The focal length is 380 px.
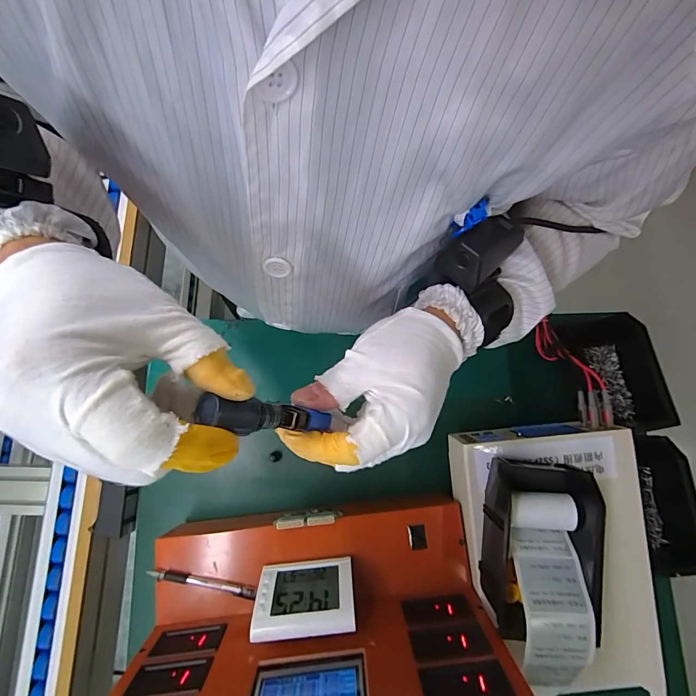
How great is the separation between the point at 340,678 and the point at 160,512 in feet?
1.178

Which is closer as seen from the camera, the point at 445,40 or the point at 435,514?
the point at 445,40

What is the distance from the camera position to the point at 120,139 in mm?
210

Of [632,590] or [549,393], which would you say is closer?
[632,590]

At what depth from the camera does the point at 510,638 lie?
40.1cm

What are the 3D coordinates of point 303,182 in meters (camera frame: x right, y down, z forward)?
(-0.025, -0.094, 0.214)

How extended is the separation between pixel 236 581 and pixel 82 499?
0.894 feet

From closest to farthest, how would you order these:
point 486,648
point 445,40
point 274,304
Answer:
point 445,40
point 274,304
point 486,648

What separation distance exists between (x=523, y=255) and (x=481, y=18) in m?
0.157

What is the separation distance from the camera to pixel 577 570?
1.360ft

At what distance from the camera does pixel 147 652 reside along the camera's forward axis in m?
0.431

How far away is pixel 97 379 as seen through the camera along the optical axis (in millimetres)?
134

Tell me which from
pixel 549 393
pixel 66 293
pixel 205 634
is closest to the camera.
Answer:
pixel 66 293

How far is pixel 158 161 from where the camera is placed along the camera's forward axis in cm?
22.0

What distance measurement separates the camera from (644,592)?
0.462m

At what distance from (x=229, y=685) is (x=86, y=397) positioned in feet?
1.312

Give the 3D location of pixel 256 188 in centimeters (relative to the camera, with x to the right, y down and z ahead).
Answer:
(-5.2, -9.1, 21.6)

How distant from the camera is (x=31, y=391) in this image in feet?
0.423

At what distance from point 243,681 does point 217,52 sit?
20.20 inches

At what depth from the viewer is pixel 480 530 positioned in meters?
0.471

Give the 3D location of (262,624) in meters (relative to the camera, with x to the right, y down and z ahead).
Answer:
(-0.091, 0.296, 0.404)

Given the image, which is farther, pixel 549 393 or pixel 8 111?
pixel 549 393

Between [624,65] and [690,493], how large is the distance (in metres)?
0.591
